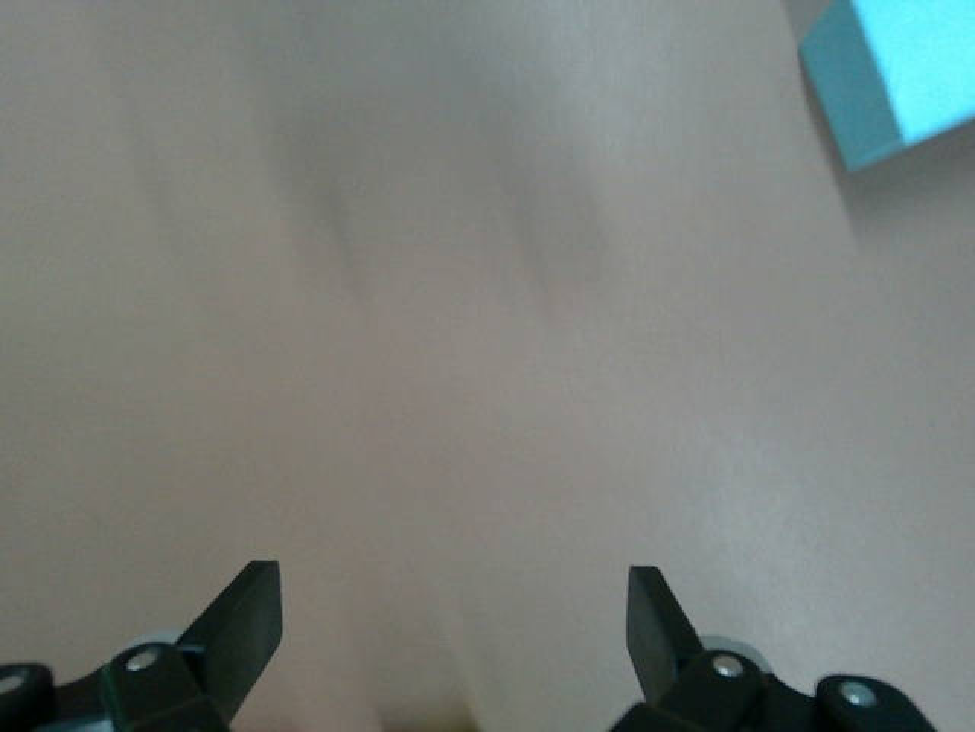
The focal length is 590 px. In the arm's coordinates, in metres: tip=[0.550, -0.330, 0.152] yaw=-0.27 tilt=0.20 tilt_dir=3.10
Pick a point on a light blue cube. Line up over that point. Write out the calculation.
Light blue cube: pixel (898, 77)
Where the gripper would land: (530, 447)
Error right in the picture ≈ 0.142 m
Error up in the picture ≈ 0.157 m
Picture right, in the arm's axes = (cos(yaw), sin(yaw)) = (cos(-0.27), sin(-0.27)) = (0.964, -0.267)
Picture up, in the arm's axes = (-sin(yaw), cos(yaw)) = (0.267, 0.964)
Move = error right · picture right + error up · picture up = 0.142 · (0.964, -0.267) + 0.157 · (0.267, 0.964) = (0.179, 0.113) m
New position = tip + move = (0.550, -0.330) + (0.179, 0.113) = (0.729, -0.217) m
Length of the move = √(0.179² + 0.113²) = 0.212 m
Lined up already (within 0.02 m)? 0.212 ≥ 0.02, so no
